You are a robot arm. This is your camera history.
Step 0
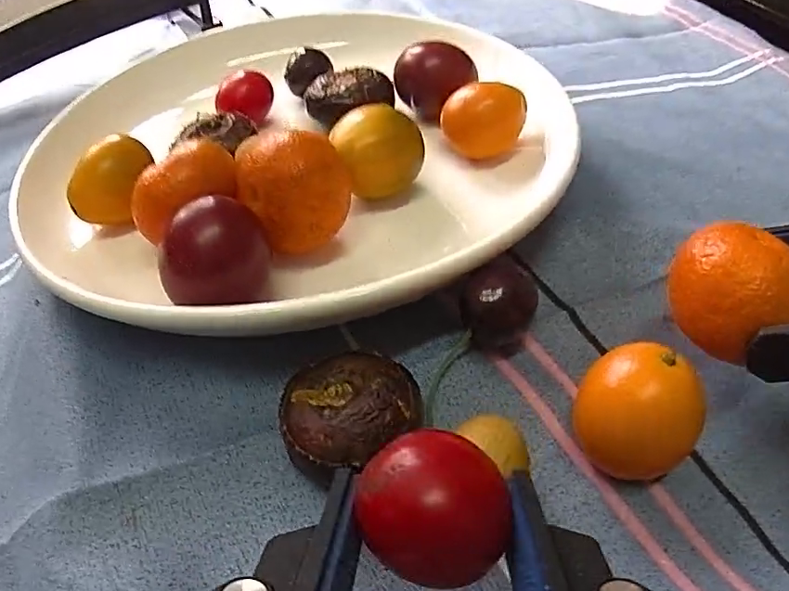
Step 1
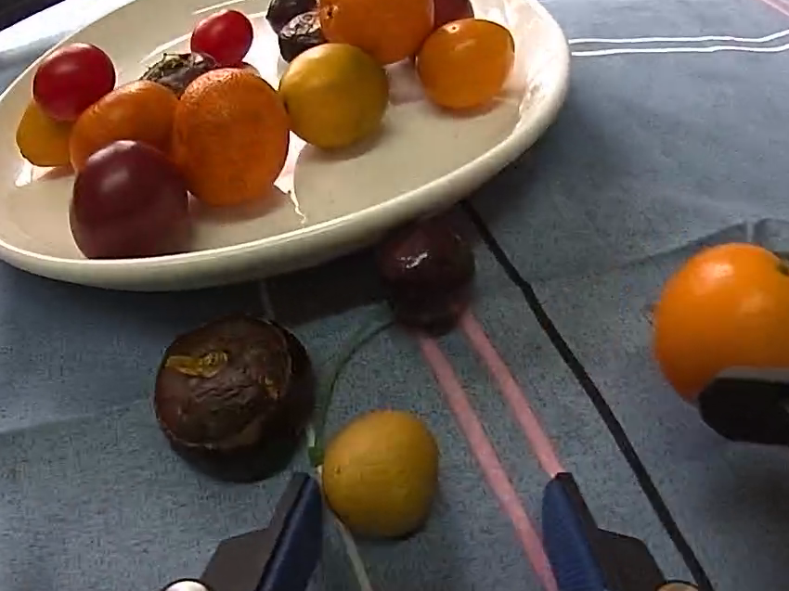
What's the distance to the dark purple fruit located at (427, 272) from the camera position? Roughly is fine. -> 143 millimetres
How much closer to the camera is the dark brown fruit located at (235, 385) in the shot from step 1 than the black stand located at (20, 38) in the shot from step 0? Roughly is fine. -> 177 millimetres
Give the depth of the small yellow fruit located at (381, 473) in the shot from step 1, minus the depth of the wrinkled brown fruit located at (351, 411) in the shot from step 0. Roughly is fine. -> -33 millimetres
